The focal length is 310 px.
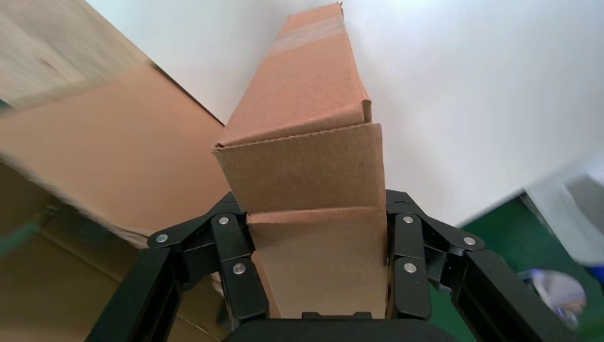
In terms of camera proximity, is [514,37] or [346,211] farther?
[514,37]

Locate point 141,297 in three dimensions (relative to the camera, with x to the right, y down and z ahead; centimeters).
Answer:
(-4.4, 3.4, 8.4)

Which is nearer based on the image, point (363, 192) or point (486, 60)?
point (363, 192)

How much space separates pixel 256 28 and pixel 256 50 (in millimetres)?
20

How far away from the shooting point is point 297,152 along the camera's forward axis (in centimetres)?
10.3

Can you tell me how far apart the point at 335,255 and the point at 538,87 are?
29.0cm

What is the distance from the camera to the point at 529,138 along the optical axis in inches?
12.60

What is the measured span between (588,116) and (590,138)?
2.8 centimetres

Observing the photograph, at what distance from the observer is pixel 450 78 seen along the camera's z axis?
11.63 inches

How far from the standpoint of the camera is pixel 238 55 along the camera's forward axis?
0.31 m

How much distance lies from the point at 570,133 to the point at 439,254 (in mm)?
305

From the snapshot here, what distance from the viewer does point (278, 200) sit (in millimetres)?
117

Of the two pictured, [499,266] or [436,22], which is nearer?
[499,266]

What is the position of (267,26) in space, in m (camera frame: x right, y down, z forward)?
(-0.033, -0.140, 0.292)

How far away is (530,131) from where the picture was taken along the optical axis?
0.32 m

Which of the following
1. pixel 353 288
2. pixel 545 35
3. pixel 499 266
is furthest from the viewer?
pixel 545 35

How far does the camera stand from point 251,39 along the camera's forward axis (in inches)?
11.79

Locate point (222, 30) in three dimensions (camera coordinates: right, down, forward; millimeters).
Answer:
(-77, -139, 297)

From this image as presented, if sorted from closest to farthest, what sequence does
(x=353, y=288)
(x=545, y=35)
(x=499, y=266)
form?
(x=499, y=266), (x=353, y=288), (x=545, y=35)

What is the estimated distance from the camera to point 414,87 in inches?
11.93

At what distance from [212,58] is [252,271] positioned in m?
0.27

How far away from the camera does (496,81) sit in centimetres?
29.2

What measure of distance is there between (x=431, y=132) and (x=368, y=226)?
0.24 meters
